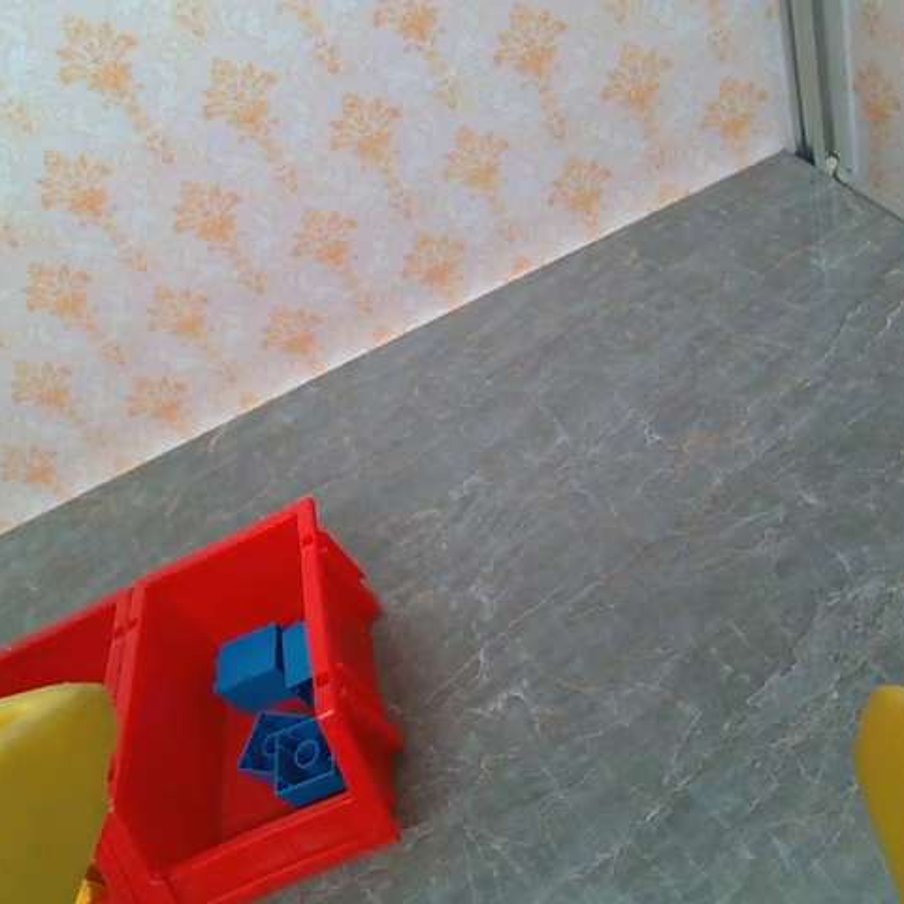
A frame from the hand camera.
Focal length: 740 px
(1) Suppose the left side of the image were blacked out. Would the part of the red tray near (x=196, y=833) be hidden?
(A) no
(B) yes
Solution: B
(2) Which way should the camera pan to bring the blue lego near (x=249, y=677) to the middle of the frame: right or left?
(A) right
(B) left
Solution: B
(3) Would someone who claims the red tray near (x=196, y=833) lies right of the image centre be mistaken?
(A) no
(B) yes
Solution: B
